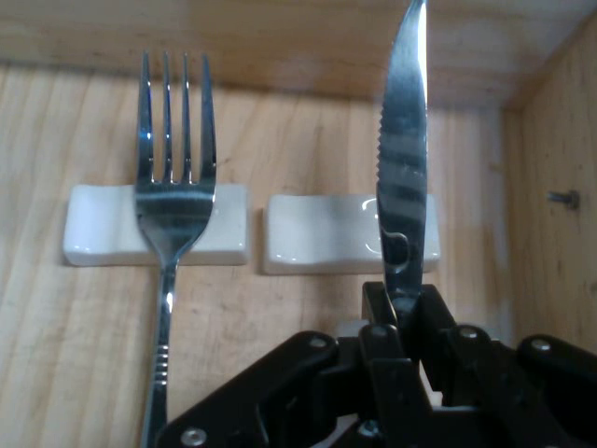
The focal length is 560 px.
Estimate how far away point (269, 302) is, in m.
0.245
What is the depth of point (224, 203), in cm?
24.5
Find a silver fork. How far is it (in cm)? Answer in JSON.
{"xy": [173, 209], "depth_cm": 23.6}
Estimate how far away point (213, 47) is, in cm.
26.0
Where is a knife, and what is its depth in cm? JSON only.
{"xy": [403, 133], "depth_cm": 16.2}
